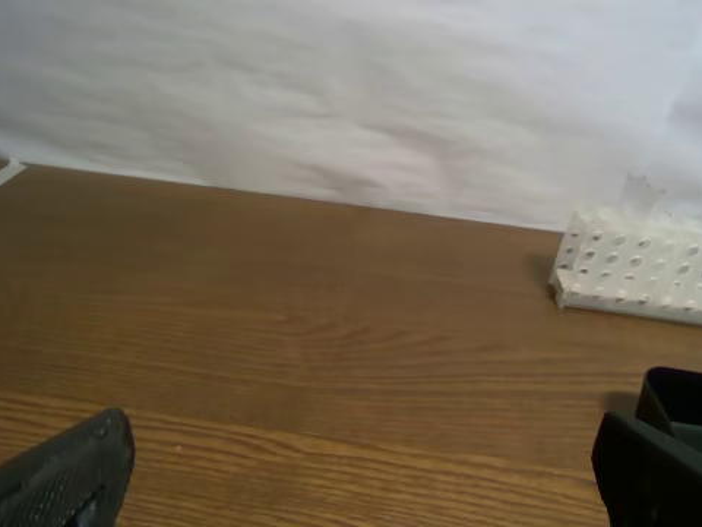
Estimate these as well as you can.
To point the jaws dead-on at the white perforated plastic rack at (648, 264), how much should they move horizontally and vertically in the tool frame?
260 millimetres right, then 121 millimetres down.
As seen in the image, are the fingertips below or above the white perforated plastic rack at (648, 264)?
Below.
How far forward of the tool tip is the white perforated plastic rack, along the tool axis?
332 millimetres.
